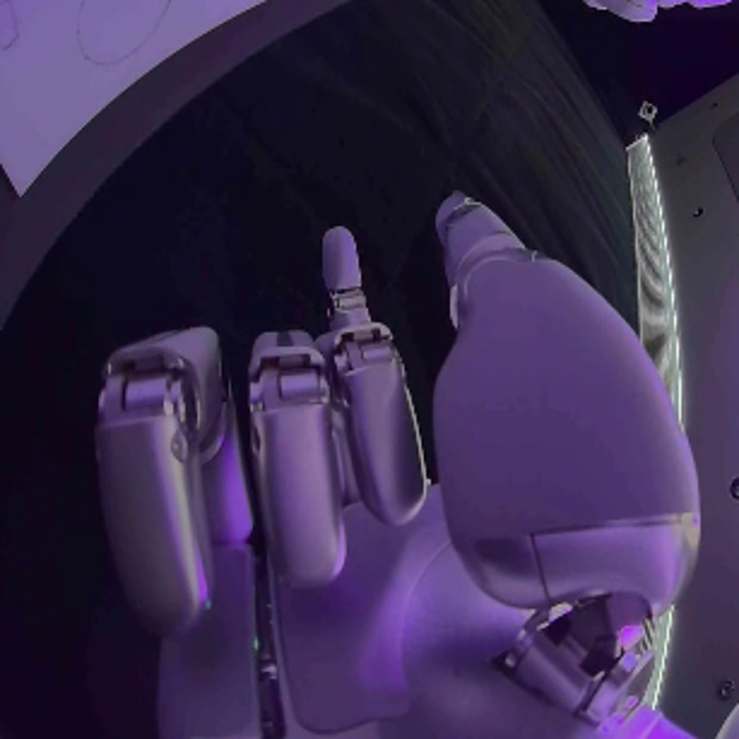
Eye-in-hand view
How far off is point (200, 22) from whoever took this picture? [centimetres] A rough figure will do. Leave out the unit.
17
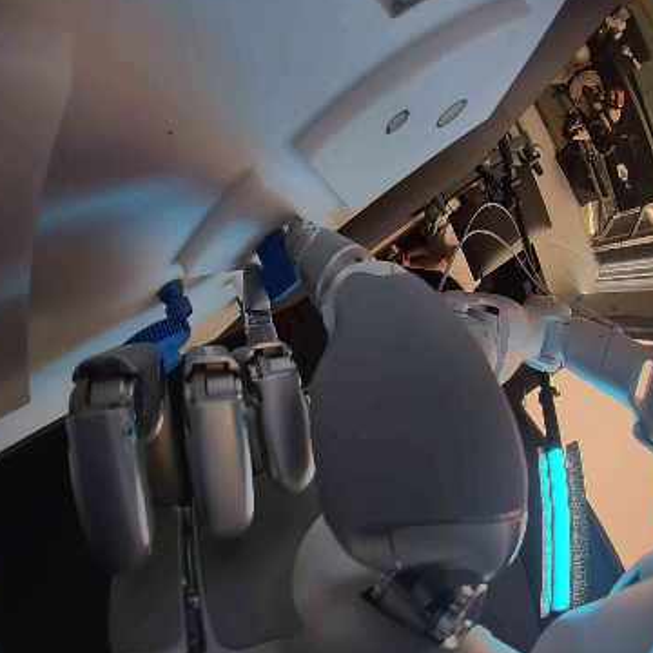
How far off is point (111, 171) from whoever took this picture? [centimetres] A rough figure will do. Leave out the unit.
4
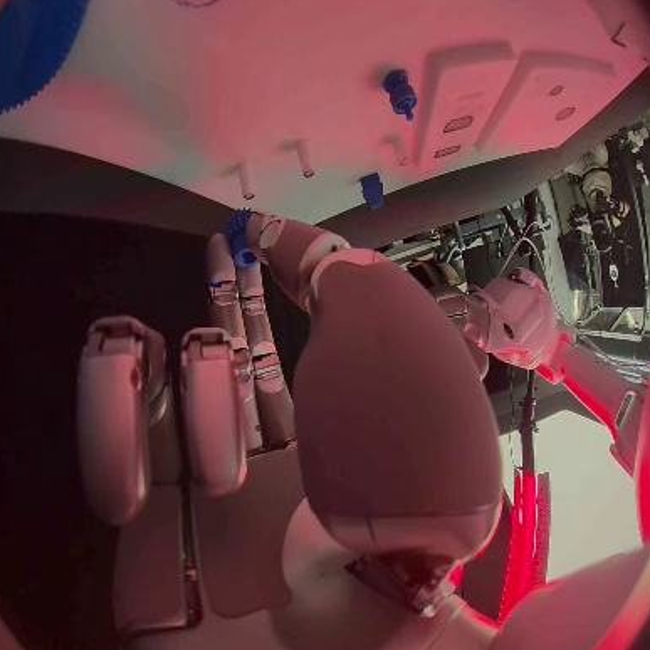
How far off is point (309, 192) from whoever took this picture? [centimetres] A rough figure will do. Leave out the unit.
21
